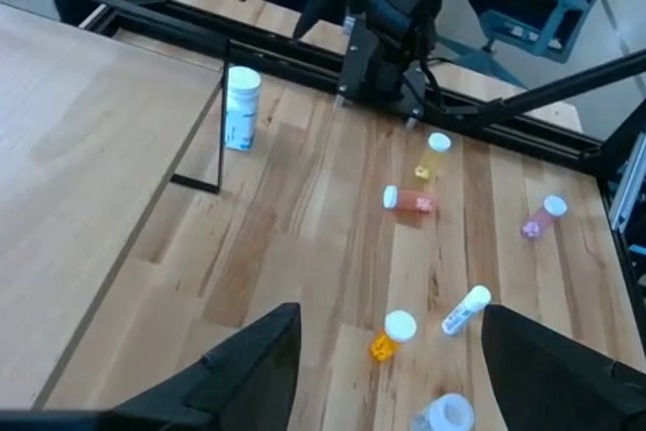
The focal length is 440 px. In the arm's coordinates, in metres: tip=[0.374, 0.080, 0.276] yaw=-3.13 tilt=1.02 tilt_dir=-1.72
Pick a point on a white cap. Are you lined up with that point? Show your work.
White cap: at (401, 326)
Going straight down, the gripper lands: below the image
Error right in the image ≈ 0.083 m
Error up in the image ≈ 0.125 m
Image right, in the arm's axes = (cos(yaw), sin(yaw)) = (cos(-3.13), sin(-3.13)) = (-1.000, -0.012)
Image up, in the arm's axes = (-sin(yaw), cos(yaw)) = (0.012, -1.000)
Move = error right × image right + error up × image up = 0.083 × (-1.000, -0.012) + 0.125 × (0.012, -1.000) = (-0.082, -0.126) m
Goal = tip + move = (0.374, 0.080) + (-0.082, -0.126) = (0.292, -0.046) m
Length of the move = √((-0.082)² + (-0.126)²) = 0.150 m
Lined up (within 0.02 m)? 0.150 ≥ 0.02, so no
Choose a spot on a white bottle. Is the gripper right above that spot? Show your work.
White bottle: at (243, 79)
Going straight down, the gripper lands: below the image
Error right in the image ≈ -0.091 m
Error up in the image ≈ 0.375 m
Image right, in the arm's axes = (cos(yaw), sin(yaw)) = (cos(-3.13), sin(-3.13)) = (-1.000, -0.012)
Image up, in the arm's axes = (-sin(yaw), cos(yaw)) = (0.012, -1.000)
Move = error right × image right + error up × image up = -0.091 × (-1.000, -0.012) + 0.375 × (0.012, -1.000) = (0.096, -0.374) m
Goal = tip + move = (0.374, 0.080) + (0.096, -0.374) = (0.470, -0.294) m
Length of the move = √(0.096² + (-0.374)²) = 0.386 m
Lined up (within 0.02 m)? 0.386 ≥ 0.02, so no
